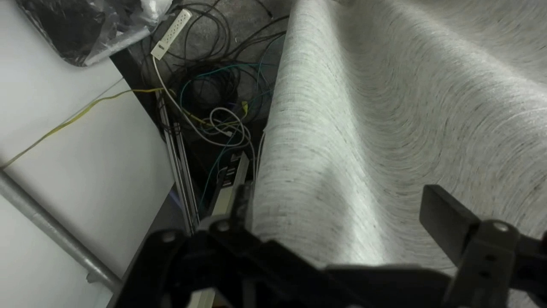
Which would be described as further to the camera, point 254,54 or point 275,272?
point 254,54

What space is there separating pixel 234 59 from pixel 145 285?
4.902ft

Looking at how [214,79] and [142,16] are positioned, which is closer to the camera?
[142,16]

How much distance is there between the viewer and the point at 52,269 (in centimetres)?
86.7

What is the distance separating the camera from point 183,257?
4.20 inches

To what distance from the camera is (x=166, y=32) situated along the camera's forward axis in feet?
4.756

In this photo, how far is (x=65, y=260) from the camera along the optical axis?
909 millimetres

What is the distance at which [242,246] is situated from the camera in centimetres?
10.2

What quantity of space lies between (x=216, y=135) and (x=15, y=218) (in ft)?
3.284

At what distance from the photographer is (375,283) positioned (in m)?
0.089

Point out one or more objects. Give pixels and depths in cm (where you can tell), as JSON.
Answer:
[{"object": "curtain", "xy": [316, 140]}, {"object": "power strip", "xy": [171, 34], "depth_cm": 145.0}]

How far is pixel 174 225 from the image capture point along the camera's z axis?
145.1 cm

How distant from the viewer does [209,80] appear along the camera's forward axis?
1557 mm

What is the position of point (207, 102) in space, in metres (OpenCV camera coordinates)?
(-0.353, -0.269, 1.622)

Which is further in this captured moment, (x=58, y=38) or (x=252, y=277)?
(x=58, y=38)

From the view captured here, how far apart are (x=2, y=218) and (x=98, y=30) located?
636 mm

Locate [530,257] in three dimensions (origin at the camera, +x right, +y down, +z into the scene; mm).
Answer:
(89, 36, 110)
